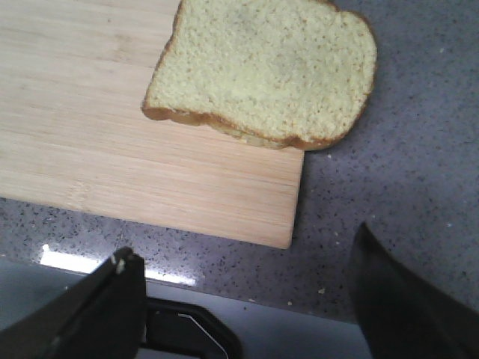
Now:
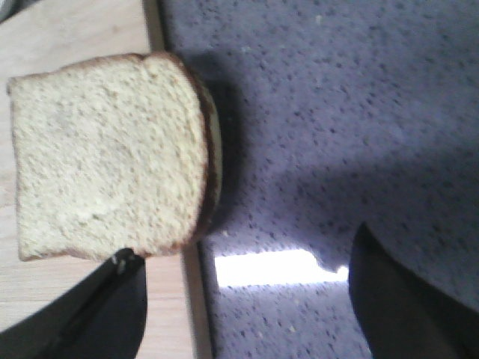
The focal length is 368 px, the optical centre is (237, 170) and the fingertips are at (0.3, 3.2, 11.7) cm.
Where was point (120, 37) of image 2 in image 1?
out of view
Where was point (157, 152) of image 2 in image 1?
[331, 73]
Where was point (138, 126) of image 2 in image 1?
[320, 49]
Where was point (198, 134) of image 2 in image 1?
[370, 74]
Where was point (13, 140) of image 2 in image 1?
[177, 11]
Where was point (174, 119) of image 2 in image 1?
[352, 57]
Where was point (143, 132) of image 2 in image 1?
[323, 55]
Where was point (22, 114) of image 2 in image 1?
out of view
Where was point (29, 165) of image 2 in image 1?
[188, 36]
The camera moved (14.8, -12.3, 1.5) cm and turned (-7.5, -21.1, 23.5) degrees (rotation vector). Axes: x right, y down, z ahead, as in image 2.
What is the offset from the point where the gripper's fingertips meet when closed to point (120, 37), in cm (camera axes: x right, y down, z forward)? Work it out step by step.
In image 1: out of view, so can't triangulate
Estimated depth ~ 22.4 cm
Right of the camera = (x - centre x) * depth / focal length = (120 - 237) * 22.4 / 368 = -7.1 cm
Down from the camera = (y - centre y) * depth / focal length = (37 - 170) * 22.4 / 368 = -8.1 cm
From the fingertips = (right, down, depth) - fingertips = (-7.1, -8.1, 22.4) - (0.3, 3.2, 11.7) = (-7.4, -11.3, 10.7) cm
Is that point where the fingertips would close? no
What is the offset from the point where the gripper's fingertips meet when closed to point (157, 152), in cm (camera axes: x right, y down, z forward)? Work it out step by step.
In image 1: (331, 73)
Lens distortion: small
With the camera's turn undone = (331, 73) rotated by (7.5, 21.1, -23.5) degrees = (432, -69)
Shift in x = 432 - 157 = 275 px
Pixels from centre = 432 - 237 = 195 px
Depth = (focal length * move right - pixels from centre * move ahead) / shift = (368 * 14.8 - 195 * 1.5) / 275 = (5446.4 - 292.5) / 275 = 5153.9 / 275 = 18.7 cm
Right of the camera = (x - centre x) * depth / focal length = (157 - 237) * 18.7 / 368 = -4.1 cm
Down from the camera = (y - centre y) * depth / focal length = (152 - 170) * 18.7 / 368 = -0.9 cm
From the fingertips = (right, down, depth) - fingertips = (-4.1, -0.9, 18.7) - (0.3, 3.2, 11.7) = (-4.4, -4.1, 7.0) cm
Is that point where the fingertips would close? no
